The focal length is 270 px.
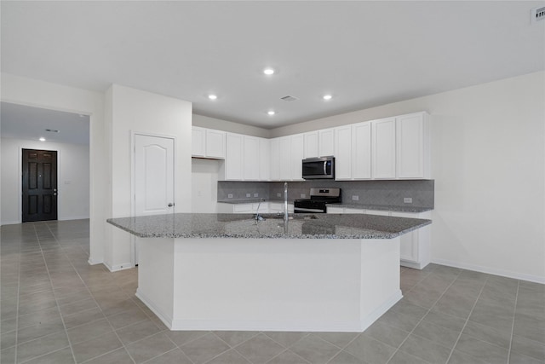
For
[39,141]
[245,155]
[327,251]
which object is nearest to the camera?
[327,251]

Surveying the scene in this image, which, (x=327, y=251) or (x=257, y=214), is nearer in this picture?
(x=327, y=251)

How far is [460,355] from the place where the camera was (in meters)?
1.89

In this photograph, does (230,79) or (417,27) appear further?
(230,79)

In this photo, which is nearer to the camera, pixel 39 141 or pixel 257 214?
pixel 257 214

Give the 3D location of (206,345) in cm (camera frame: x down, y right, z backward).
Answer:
(122, -49, -199)

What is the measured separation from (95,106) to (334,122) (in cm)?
413

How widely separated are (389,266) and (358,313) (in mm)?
658

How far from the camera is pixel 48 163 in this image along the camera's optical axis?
28.2 ft

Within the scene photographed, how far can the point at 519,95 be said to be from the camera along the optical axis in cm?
341

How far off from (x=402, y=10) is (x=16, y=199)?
10513 millimetres

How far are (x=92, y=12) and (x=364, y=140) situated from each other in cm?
390

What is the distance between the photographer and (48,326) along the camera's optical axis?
7.47 ft

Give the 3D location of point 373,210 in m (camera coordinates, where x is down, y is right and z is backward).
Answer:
(0.45, 1.56, -4.13)

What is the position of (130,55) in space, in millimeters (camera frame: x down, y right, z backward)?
(-1368, -1539, -2904)

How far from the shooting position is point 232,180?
555 centimetres

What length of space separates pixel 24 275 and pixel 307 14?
4592mm

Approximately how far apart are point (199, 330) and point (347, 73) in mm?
3201

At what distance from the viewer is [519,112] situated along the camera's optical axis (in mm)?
3420

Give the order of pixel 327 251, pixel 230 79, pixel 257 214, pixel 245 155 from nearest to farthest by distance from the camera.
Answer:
pixel 327 251 < pixel 257 214 < pixel 230 79 < pixel 245 155

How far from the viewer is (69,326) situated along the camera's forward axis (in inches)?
90.0

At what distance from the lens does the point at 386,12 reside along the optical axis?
2.16 metres

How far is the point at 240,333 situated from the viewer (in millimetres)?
2145
